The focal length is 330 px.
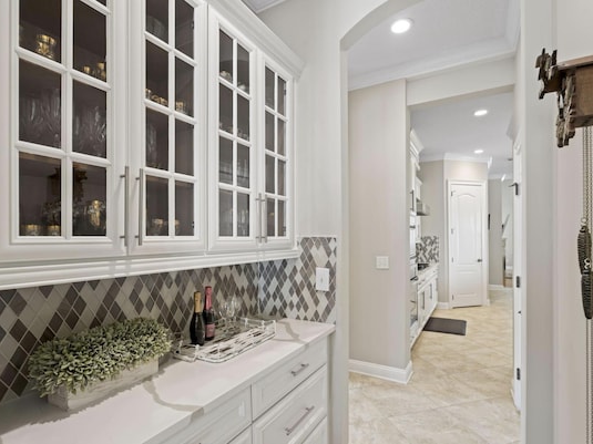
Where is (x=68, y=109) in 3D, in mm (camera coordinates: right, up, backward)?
(-642, 318, -941)

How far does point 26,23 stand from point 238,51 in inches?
36.3

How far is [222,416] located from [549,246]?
1569mm

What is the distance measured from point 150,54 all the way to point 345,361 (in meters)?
1.82

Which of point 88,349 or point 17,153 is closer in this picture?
point 17,153

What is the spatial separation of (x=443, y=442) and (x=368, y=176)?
230 cm

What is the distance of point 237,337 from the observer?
164 cm

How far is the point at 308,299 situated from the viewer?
6.67 feet

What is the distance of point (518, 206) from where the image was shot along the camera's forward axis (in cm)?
279

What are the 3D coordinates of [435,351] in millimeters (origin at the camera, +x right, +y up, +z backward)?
(1717, -1605, -4081)

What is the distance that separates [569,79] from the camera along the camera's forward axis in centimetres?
85

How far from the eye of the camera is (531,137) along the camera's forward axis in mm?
1521

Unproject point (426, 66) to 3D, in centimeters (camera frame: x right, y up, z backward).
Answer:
(120, 144, -306)

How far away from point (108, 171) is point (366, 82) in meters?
2.95

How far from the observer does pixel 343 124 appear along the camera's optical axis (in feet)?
6.50

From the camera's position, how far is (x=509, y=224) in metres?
9.10

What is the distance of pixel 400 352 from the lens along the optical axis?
3189 millimetres

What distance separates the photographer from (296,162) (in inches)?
81.1

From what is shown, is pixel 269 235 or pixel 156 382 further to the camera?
pixel 269 235

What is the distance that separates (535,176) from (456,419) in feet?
6.77

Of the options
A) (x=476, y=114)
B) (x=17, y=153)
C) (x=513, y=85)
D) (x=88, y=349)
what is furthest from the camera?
(x=476, y=114)

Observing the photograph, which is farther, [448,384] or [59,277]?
[448,384]

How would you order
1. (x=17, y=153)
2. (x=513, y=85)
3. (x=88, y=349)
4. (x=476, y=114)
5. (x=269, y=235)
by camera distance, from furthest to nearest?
(x=476, y=114), (x=513, y=85), (x=269, y=235), (x=88, y=349), (x=17, y=153)
